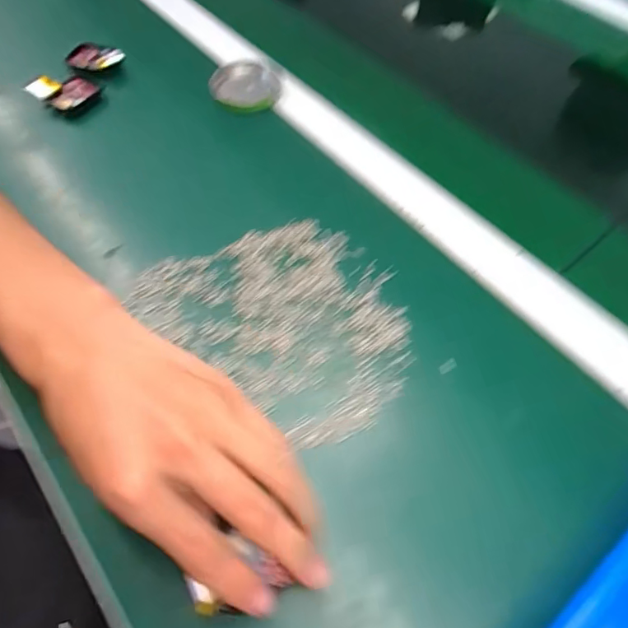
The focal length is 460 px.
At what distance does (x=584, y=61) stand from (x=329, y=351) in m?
0.790

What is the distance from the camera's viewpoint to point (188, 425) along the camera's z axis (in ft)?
0.646

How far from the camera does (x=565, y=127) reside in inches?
34.61

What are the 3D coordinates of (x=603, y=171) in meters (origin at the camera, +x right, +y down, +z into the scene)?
(0.565, -0.282, 0.897)

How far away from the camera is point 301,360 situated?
30.3 cm

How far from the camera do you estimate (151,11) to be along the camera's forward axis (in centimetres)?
49.2

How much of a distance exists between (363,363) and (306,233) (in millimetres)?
108

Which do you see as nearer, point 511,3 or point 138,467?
point 138,467

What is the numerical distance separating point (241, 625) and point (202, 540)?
81 millimetres

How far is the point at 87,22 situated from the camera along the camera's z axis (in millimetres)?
566

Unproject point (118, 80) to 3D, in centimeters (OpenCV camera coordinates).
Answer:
(-18.8, -22.5, 42.2)

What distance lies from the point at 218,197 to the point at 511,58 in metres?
0.654

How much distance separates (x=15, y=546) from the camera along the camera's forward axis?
0.326 metres

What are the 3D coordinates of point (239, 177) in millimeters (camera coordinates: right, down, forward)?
(-76, -141, 462)

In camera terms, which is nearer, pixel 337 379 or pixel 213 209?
pixel 337 379

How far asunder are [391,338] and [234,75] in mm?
307

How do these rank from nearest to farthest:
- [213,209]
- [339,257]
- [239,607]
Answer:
1. [239,607]
2. [339,257]
3. [213,209]

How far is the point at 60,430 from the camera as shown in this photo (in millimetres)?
206

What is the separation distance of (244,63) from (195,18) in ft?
0.337

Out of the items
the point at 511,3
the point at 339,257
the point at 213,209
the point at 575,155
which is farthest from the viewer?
the point at 575,155

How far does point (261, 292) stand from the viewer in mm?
324

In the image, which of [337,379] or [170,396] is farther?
[337,379]

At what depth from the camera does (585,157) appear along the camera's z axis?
900 millimetres
